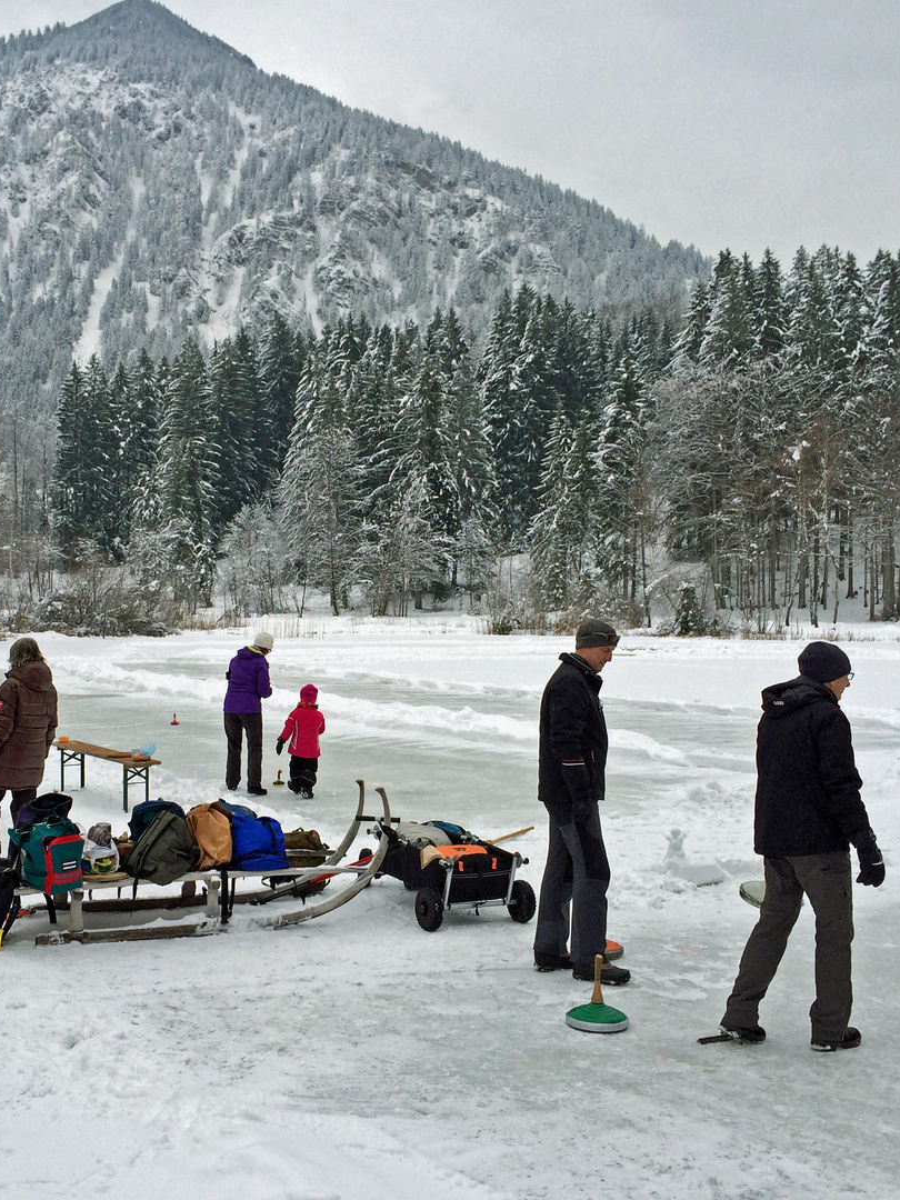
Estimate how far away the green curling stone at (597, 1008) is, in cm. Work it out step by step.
Edge pixels: (597, 954), (597, 1033)
Real span ≈ 35.5 cm
Span in the image = 1033 - 954 = 79 px
Focal length ≈ 1070 px
Distance = focal length * real span / span in the image = 1070 * 35.5 / 79 = 480.8 cm
